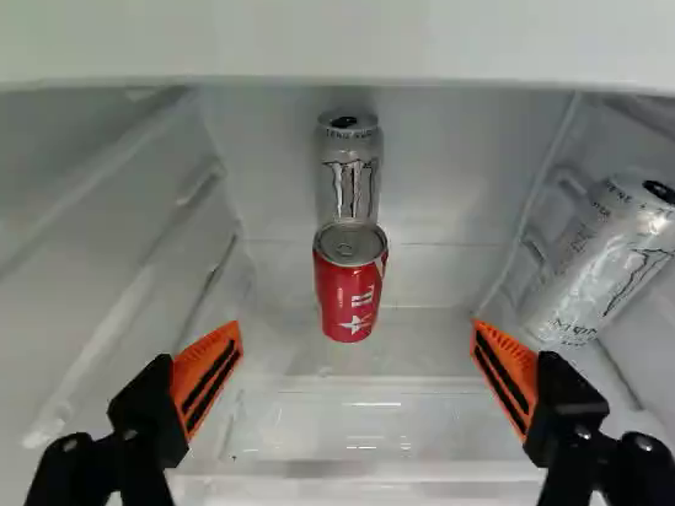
how far away is the silver can at 348,178 from the camera in this shot Approx. 265 millimeters
Taking depth into account, what's the distance between the silver can at 348,178 and the red can at 351,286? Approx. 106 millimeters
depth of the red can at 351,286 Approx. 210 millimeters
